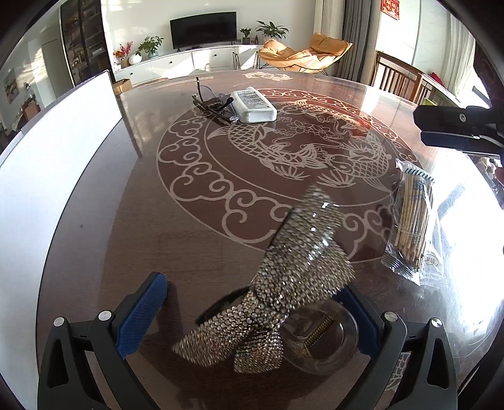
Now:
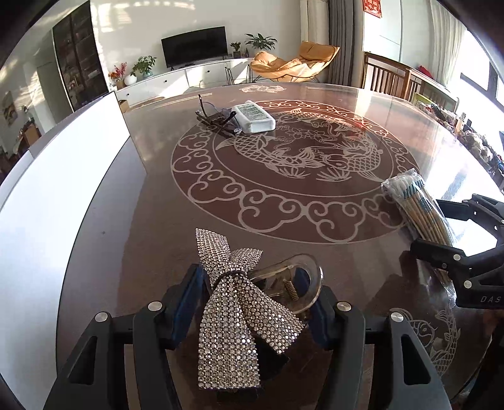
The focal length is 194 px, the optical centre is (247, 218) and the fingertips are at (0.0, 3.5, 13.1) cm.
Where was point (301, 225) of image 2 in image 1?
[293, 237]
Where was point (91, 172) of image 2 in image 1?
[77, 157]
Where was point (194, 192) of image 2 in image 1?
[176, 188]
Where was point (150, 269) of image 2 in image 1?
[124, 273]
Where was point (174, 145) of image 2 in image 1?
[164, 131]
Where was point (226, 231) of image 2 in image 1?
[206, 236]
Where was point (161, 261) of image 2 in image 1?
[135, 265]
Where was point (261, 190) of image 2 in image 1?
[251, 191]
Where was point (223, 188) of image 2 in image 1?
[209, 185]
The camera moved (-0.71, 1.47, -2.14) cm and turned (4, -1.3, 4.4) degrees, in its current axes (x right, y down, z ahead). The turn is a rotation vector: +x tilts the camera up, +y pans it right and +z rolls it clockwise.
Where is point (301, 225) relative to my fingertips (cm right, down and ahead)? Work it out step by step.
Match in image 1: (293, 237)
Lens distortion: small
Corrected for the turn = (293, 237) rotated by (-4, 1.3, -4.4) degrees = (300, 247)
Disparity in y = 247 - 225 = 22 px
Pixels from centre = 247 - 218 = 29 px
Depth = (focal length × move down - pixels from centre × move ahead) / disparity = (194 × 1.47 - 29 × (-2.14)) / 22 = (285.18 - (-62.06)) / 22 = 347.24 / 22 = 15.8 cm
Right of the camera = (x - centre x) × depth / focal length = (301 - 247) × 15.8 / 194 = 4.4 cm
Down from the camera = (y - centre y) × depth / focal length = (225 - 218) × 15.8 / 194 = 0.6 cm
From the fingertips = (right, down, depth) - fingertips = (4.4, 0.6, 15.8) - (0.0, 3.5, 13.1) = (4.4, -2.9, 2.7) cm
Between the fingers? no
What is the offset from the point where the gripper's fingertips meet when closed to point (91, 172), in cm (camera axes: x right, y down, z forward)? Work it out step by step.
Match in image 1: (77, 157)
Lens distortion: too large to triangulate
Estimated depth ≈ 19.6 cm
Right of the camera ≈ -21.1 cm
Down from the camera ≈ -6.2 cm
From the fingertips = (right, down, depth) - fingertips = (-21.1, -6.2, 19.6) - (0.0, 3.5, 13.1) = (-21.1, -9.7, 6.5) cm
Between the fingers? no
